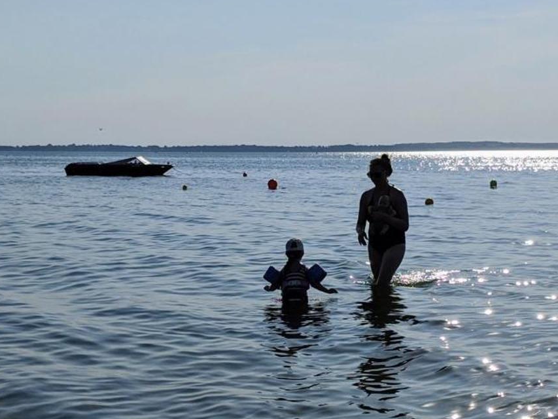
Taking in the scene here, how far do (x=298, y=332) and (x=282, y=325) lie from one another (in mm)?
530

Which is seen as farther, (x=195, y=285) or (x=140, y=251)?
(x=140, y=251)

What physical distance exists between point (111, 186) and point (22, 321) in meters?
61.8

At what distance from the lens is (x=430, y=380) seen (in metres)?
9.91

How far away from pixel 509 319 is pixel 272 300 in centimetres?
444

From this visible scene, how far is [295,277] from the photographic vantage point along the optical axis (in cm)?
1372

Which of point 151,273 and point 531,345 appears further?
point 151,273

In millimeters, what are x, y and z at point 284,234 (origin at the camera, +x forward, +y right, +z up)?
(29900, 213, -951)

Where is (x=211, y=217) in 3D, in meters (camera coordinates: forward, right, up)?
(38.92, -3.18, -0.40)

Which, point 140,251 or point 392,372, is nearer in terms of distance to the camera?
point 392,372

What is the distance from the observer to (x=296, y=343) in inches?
471

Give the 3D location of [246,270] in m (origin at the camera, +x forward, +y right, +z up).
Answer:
(19.76, -0.79, -1.49)

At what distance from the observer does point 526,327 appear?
42.8 feet

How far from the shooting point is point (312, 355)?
36.9 ft

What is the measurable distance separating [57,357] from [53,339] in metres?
1.20

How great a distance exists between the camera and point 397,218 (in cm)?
1521

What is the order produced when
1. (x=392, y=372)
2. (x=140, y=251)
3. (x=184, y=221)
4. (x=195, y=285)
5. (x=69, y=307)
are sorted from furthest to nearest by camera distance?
(x=184, y=221)
(x=140, y=251)
(x=195, y=285)
(x=69, y=307)
(x=392, y=372)

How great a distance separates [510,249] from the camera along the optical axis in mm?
24513

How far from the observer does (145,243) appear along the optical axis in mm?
26523

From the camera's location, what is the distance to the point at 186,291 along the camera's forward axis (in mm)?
16718

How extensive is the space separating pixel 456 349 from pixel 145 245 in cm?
1591

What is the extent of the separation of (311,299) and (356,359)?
472 centimetres

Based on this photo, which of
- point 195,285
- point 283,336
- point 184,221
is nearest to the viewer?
point 283,336
